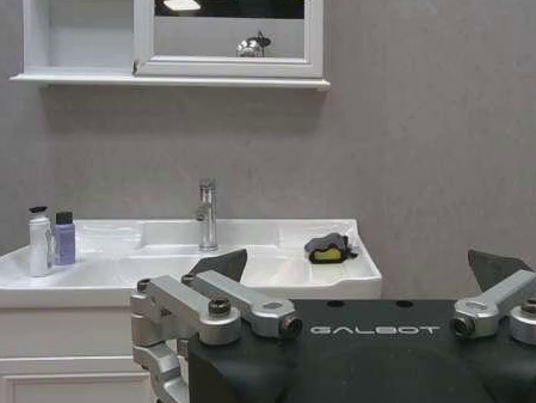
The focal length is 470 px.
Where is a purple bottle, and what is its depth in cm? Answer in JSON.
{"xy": [63, 219], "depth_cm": 107.8}
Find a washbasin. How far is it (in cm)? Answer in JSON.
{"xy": [119, 252], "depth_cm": 121.4}
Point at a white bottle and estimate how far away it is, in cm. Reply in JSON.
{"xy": [39, 232], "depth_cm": 97.6}
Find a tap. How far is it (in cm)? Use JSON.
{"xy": [207, 208], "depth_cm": 122.4}
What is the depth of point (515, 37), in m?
1.37
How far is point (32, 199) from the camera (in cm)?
127.1
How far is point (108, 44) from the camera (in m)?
1.27
